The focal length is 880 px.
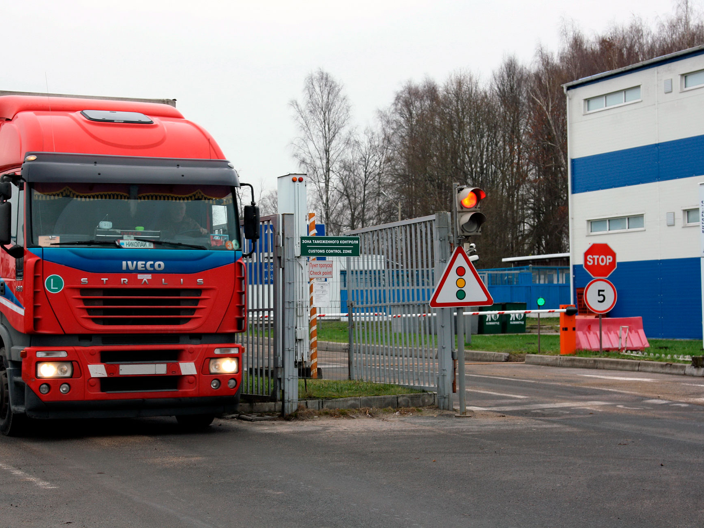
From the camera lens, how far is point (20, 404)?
927 centimetres

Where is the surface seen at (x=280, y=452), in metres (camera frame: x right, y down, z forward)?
(-0.71, 1.87, 8.77)

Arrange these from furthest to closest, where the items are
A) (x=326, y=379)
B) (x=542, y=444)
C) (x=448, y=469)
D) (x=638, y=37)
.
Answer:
(x=638, y=37) → (x=326, y=379) → (x=542, y=444) → (x=448, y=469)

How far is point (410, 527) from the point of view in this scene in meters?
5.83

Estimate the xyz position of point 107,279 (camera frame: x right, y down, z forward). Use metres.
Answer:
(-2.51, 0.16, 9.07)

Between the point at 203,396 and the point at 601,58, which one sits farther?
the point at 601,58

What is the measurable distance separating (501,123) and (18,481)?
54680mm

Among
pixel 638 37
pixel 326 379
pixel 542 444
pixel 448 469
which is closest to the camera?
pixel 448 469

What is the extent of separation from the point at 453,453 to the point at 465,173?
1971 inches

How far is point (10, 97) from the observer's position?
10.4m

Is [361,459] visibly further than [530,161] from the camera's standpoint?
No

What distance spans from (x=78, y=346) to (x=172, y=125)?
9.47ft

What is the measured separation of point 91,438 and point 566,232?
2066 inches

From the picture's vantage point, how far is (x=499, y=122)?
59127 mm

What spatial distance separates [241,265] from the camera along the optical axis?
32.1ft

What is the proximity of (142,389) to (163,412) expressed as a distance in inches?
14.7

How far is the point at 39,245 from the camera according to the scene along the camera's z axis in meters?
9.01

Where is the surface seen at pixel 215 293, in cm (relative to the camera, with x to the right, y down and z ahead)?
(-148, 33, 961)

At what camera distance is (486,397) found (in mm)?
14108

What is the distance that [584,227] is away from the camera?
34340 mm

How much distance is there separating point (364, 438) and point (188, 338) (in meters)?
2.22

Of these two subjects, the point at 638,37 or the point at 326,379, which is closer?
the point at 326,379

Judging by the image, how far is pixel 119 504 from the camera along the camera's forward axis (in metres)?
6.43
